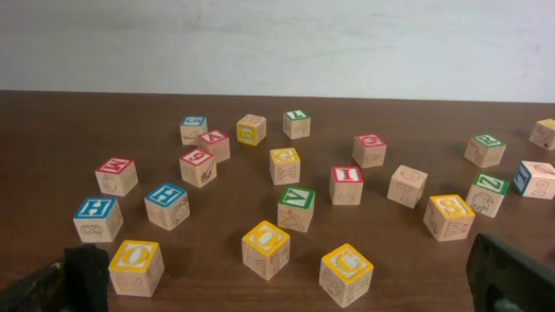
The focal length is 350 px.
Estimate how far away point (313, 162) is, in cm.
44.4
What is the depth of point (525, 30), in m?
0.559
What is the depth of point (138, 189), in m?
0.393
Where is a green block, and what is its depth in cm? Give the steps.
Position in the image: (296, 197)
Edges: (282, 193), (311, 200)
Size in pixels = sqrt((311 - 282)**2 + (200 - 193)**2) = 30 px
True size ~ 2.9 cm
Distance from the camera = focal length * true size / size in pixels = 350 * 2.9 / 30 = 33.8 cm
